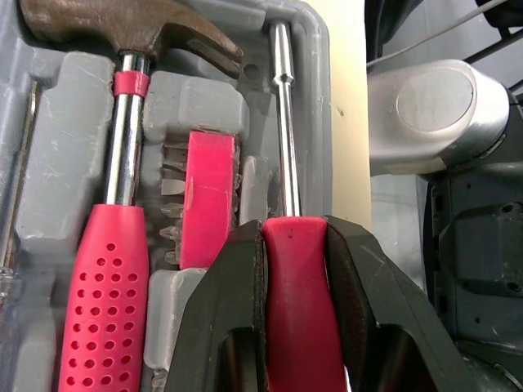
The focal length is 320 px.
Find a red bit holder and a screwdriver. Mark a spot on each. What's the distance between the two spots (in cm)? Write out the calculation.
Red bit holder: pixel (209, 197), depth ≈ 10.9 cm
Screwdriver: pixel (283, 122), depth ≈ 11.7 cm
Gap in the image plane ≈ 3.7 cm
Depth gap = 11.7 − 10.9 = 0.8 cm
Straight-line distance = √(gap in the image plane² + depth gap²) = √(3.7² + 0.8²) = 3.8 cm
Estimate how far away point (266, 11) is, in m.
0.126
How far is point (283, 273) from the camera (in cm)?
8.3
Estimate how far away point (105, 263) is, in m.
0.097
